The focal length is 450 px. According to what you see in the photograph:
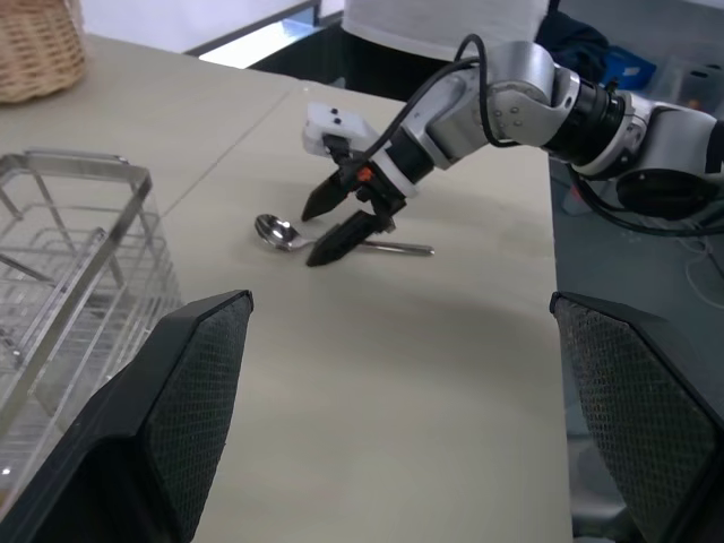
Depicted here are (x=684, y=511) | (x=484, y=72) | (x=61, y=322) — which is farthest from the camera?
(x=484, y=72)

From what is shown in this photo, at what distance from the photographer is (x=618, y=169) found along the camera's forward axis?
1.078ft

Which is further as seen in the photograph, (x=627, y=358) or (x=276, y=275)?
(x=276, y=275)

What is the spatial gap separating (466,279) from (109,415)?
1.213 feet

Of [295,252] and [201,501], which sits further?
[295,252]

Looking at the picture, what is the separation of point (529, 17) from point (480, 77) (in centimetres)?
59.8

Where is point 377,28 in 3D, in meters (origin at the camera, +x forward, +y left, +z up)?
(0.805, -0.028, 0.449)

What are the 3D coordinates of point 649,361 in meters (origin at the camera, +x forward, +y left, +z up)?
(0.069, -0.045, -0.013)

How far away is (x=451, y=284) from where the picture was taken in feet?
1.31

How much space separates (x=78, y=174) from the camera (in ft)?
0.82

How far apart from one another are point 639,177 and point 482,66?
5.53 inches

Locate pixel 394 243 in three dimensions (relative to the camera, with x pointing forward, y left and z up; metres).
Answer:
(0.423, -0.031, 0.030)

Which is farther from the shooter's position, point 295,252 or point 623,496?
point 295,252

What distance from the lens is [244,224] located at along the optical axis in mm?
425

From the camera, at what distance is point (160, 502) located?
6.3 cm

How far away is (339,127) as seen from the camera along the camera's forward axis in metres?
0.36

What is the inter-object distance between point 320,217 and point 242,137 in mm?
179

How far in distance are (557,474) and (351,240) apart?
0.23 meters

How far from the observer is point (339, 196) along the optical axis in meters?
0.41

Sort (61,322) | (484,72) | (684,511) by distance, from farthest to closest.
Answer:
(484,72)
(61,322)
(684,511)

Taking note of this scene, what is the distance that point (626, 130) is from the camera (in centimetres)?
31.6

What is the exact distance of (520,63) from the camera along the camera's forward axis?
0.31 metres

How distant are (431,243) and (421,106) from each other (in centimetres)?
13.5
